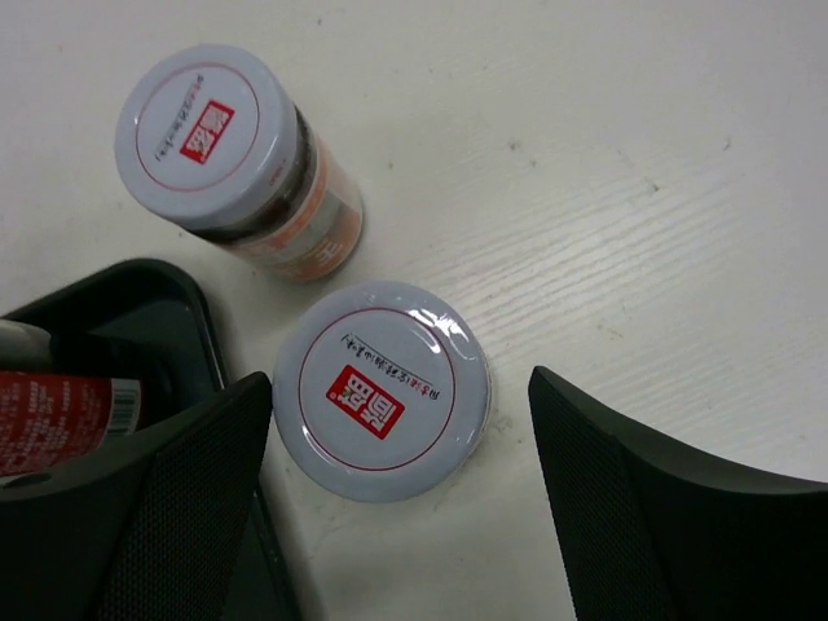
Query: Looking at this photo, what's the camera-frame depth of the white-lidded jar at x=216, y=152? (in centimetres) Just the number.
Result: 16.2
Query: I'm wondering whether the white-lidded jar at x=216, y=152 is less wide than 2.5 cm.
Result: no
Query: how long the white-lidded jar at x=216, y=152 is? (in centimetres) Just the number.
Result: 10.2
